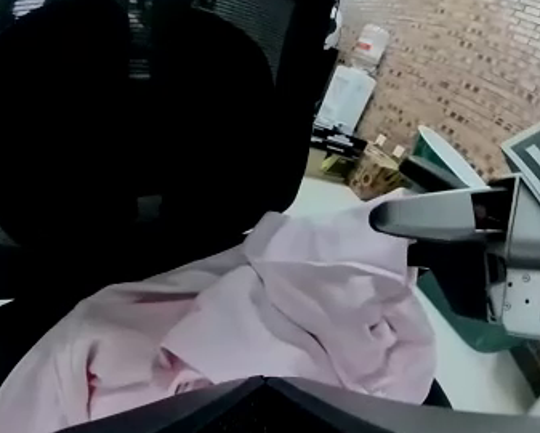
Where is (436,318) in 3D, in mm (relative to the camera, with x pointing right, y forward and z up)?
(881, 1049, -508)

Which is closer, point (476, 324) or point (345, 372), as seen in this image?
point (345, 372)

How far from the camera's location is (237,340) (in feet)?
0.672

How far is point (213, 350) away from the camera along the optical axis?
7.49 inches

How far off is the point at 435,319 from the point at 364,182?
107.3 cm

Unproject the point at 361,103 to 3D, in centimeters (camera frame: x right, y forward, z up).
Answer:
(86.4, 218.5, 109.6)

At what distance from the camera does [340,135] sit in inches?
65.21

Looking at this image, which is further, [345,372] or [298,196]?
[298,196]

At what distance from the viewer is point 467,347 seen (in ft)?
3.133

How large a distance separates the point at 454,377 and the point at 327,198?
4.191 ft

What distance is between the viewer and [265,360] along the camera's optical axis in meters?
0.198

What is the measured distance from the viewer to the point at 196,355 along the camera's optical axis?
0.593 ft

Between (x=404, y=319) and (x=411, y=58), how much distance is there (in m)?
2.539

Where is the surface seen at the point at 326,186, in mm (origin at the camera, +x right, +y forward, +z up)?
(408, 1757, 221)

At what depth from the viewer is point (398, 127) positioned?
6.598 ft

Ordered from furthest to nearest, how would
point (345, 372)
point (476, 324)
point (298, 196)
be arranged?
point (298, 196) > point (476, 324) > point (345, 372)

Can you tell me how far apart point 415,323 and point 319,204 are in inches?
52.94

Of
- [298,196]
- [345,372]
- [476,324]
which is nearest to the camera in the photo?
[345,372]

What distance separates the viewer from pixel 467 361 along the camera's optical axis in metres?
0.883

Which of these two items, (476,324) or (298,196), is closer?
(476,324)

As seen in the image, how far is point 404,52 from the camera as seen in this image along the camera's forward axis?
1.926 metres

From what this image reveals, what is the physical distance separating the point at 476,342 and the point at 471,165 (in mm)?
1184

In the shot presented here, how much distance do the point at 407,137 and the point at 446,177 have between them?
205.0 centimetres
